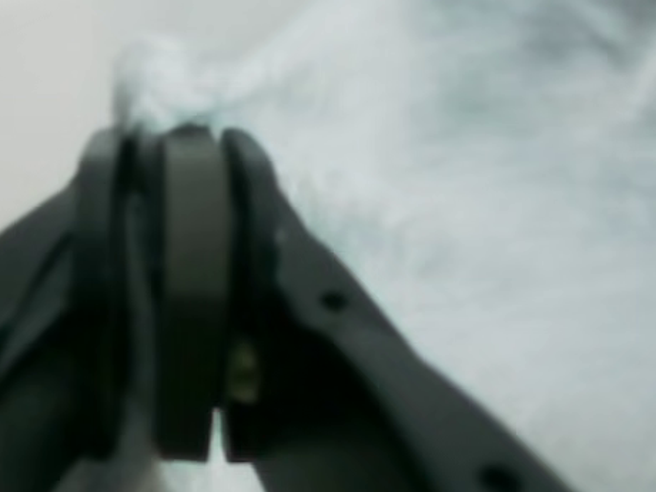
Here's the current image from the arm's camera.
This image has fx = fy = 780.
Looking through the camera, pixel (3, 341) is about 7.6 centimeters away.
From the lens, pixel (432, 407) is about 7.4 centimeters away.
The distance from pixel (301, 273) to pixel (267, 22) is 10.4 centimeters.
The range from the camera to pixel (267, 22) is 18.1 centimeters.
